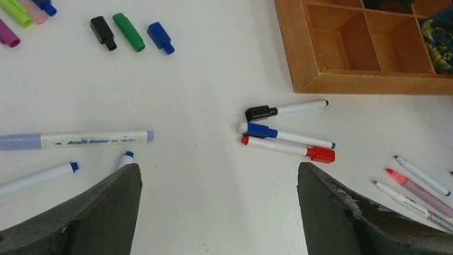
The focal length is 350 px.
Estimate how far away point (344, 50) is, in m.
0.440
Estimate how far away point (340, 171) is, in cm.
38.2
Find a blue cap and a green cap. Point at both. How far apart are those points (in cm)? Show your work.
Blue cap: at (29, 141), depth ≈ 27.8 cm
Green cap: at (122, 22), depth ≈ 34.1 cm
Gap across the image ≈ 12.6 cm
Depth gap = 34.1 - 27.8 = 6.3 cm
Straight-line distance = sqrt(gap across the image^2 + depth gap^2) = sqrt(12.6^2 + 6.3^2) = 14.1 cm
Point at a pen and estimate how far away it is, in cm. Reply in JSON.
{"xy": [399, 197], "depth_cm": 39.0}
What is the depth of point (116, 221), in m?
0.113
